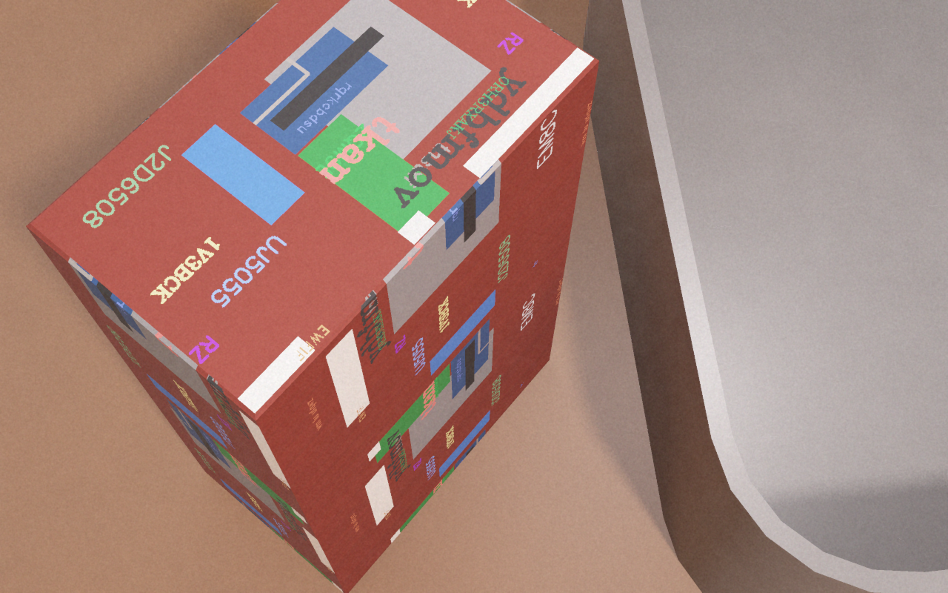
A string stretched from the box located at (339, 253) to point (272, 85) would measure 3.9 cm.
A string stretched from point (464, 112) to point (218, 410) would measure 7.4 cm.
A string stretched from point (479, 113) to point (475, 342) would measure 7.7 cm.
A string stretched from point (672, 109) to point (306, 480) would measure 22.6 cm.
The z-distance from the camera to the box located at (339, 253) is 21.2 cm.
